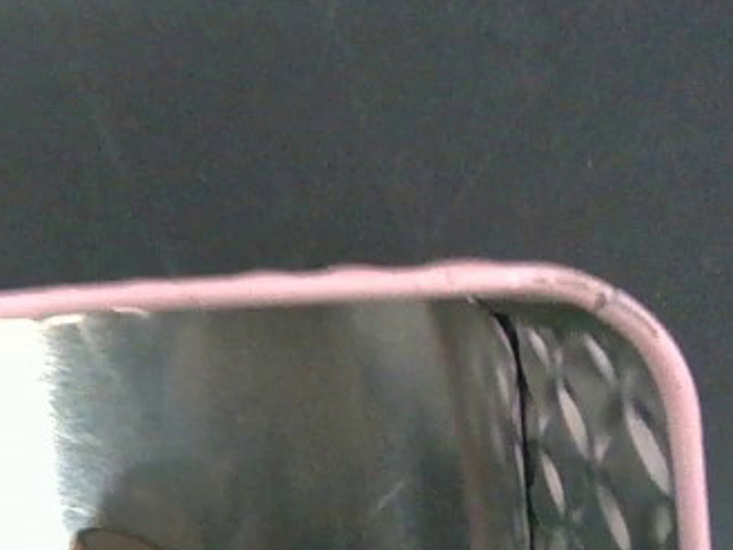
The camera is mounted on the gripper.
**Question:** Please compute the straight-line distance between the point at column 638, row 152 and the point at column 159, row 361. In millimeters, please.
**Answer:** 83 millimeters

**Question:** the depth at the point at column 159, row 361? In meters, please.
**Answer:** 0.128 meters

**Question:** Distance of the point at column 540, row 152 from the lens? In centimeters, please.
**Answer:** 14.6 centimeters

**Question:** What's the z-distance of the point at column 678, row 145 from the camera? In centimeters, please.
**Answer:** 15.0 centimeters

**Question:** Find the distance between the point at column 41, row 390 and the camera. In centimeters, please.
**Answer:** 12.4 centimeters

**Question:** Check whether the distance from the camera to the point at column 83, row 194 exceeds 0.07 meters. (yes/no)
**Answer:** Yes

